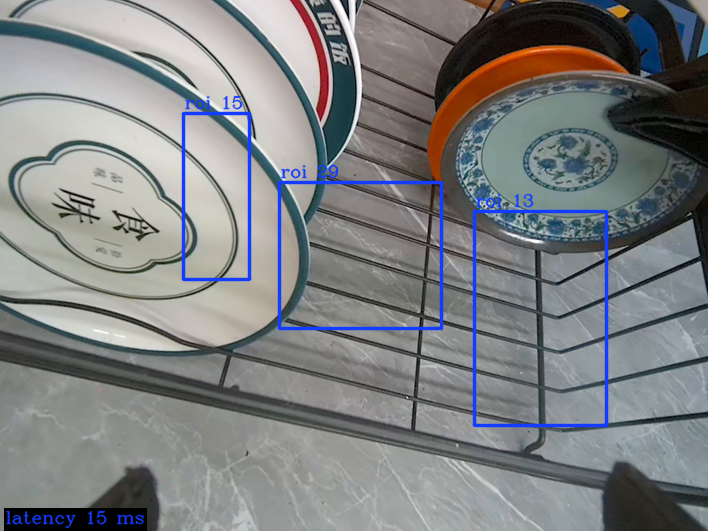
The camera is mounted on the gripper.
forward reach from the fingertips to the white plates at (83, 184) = 13 centimetres
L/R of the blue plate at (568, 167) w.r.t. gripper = Right
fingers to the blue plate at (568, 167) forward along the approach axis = 21 centimetres
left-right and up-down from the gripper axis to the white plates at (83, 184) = 13 centimetres left and 1 centimetre up
